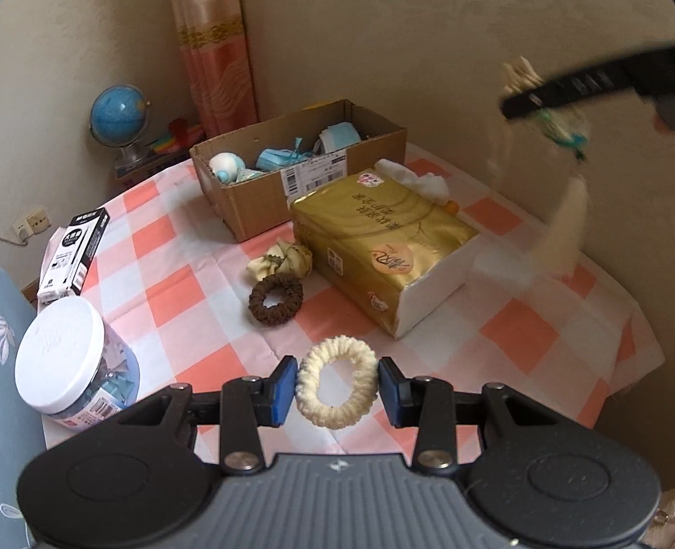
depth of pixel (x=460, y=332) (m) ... 0.25
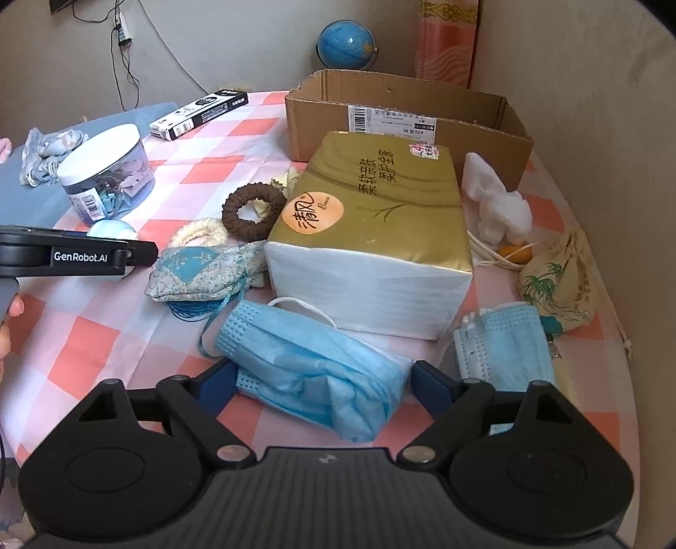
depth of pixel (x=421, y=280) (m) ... 0.13
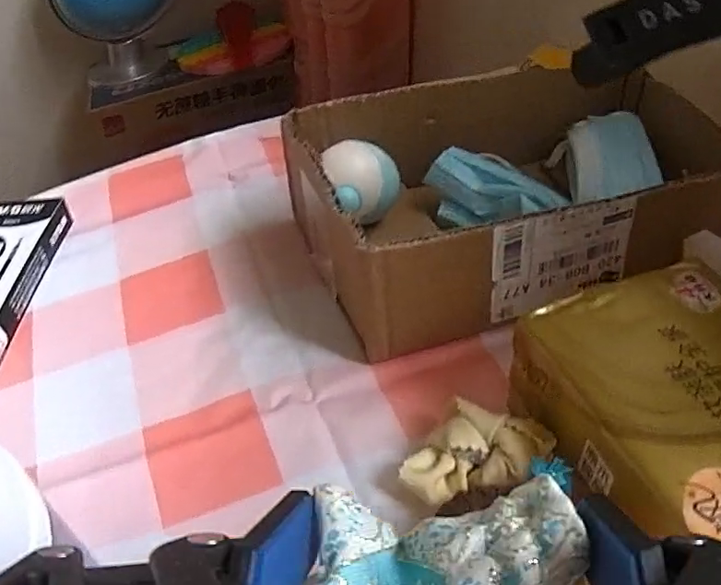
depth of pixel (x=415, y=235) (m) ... 0.38
